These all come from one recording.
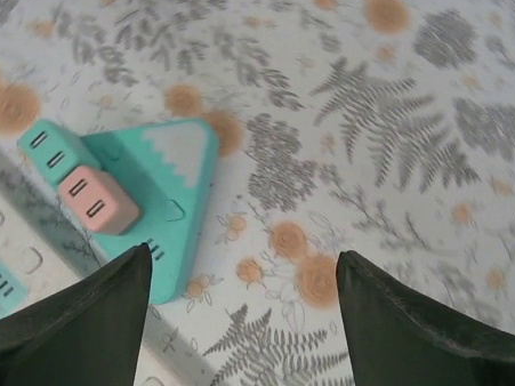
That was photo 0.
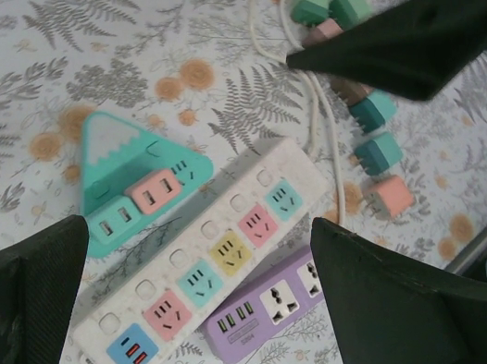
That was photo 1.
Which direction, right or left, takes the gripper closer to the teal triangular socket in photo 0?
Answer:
Left.
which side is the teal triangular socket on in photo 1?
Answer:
Left.
